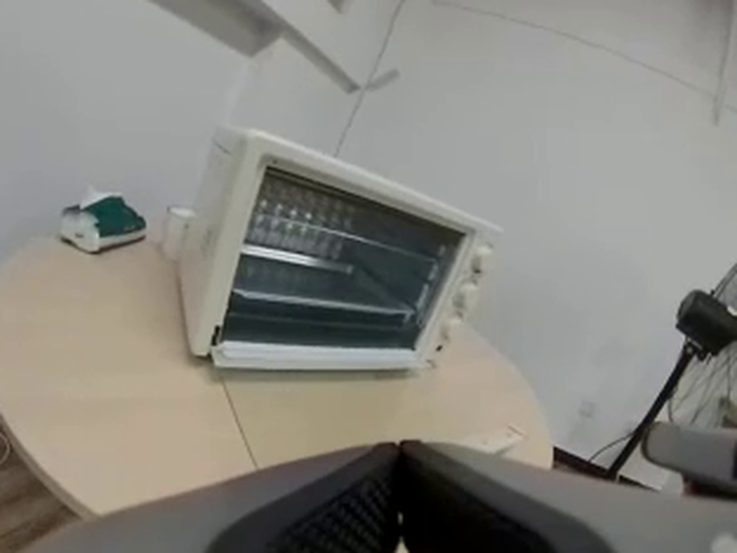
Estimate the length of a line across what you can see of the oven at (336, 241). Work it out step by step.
Real span ≈ 25.9 cm
Endpoints: (288, 370), (364, 169)
Apparent span = √((364 − 288)² + (370 − 169)²) = 215 px
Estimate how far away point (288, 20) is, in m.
1.115
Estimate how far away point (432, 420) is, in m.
0.463
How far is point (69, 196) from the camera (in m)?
0.814
